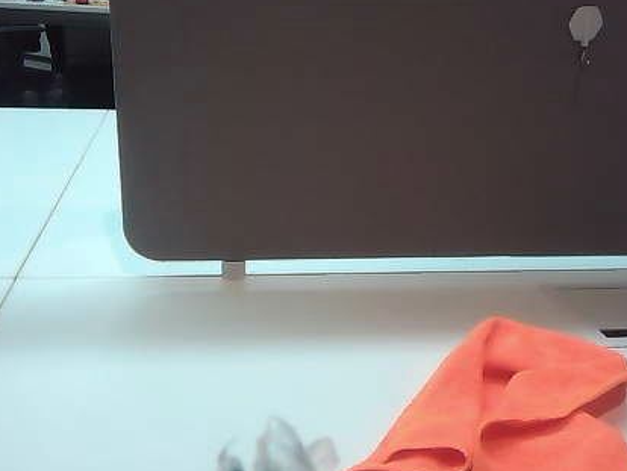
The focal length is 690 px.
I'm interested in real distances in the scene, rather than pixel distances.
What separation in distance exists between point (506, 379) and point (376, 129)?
9.79 inches

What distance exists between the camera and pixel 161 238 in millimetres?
640

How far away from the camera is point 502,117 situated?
0.643 metres

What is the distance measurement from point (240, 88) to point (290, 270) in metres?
0.198

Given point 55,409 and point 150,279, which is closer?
point 55,409

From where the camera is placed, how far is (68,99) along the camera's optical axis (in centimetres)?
313.4

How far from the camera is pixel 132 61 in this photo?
57.2 cm

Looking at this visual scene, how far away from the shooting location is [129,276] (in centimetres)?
67.0

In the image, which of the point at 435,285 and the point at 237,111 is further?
the point at 435,285

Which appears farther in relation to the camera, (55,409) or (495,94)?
(495,94)

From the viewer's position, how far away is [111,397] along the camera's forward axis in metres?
0.493

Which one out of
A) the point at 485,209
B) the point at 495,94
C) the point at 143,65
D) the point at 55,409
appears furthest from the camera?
the point at 485,209

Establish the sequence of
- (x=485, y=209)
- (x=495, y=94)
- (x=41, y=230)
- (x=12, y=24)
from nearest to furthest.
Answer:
1. (x=495, y=94)
2. (x=485, y=209)
3. (x=41, y=230)
4. (x=12, y=24)

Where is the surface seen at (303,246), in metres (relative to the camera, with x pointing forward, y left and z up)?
(0.666, 0.010, -0.010)

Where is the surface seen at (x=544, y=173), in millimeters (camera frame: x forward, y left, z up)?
(674, -227, 61)

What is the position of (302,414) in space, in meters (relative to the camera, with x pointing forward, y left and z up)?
(0.485, 0.008, -0.126)

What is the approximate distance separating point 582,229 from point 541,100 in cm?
15.0

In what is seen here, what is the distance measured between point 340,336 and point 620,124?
1.132ft

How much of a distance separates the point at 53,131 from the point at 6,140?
8.3cm

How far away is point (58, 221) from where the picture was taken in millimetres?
790

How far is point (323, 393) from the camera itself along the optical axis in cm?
50.9

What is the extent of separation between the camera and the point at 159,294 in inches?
25.19

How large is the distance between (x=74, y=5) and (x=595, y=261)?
135.33 inches
